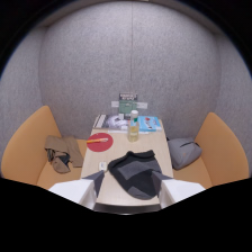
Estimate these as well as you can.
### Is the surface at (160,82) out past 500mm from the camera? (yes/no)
yes

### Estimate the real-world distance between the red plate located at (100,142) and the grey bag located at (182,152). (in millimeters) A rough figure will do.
roughly 653mm

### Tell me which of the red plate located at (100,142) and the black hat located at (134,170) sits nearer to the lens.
the black hat

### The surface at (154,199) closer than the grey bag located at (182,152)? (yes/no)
yes

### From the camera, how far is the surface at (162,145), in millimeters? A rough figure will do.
roughly 597mm

